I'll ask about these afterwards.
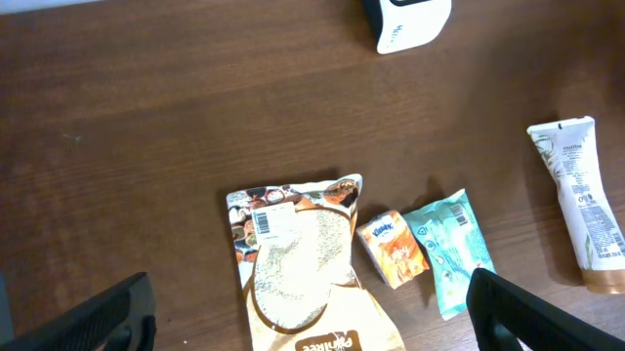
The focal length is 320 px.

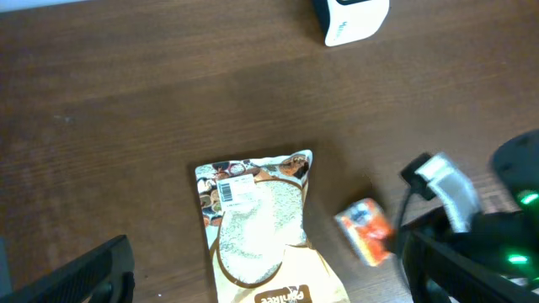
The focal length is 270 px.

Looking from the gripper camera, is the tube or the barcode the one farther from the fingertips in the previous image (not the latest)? The tube
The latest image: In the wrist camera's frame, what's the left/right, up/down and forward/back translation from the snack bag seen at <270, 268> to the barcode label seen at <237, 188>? Left by 4.4 cm, up by 9.8 cm and forward by 1.7 cm
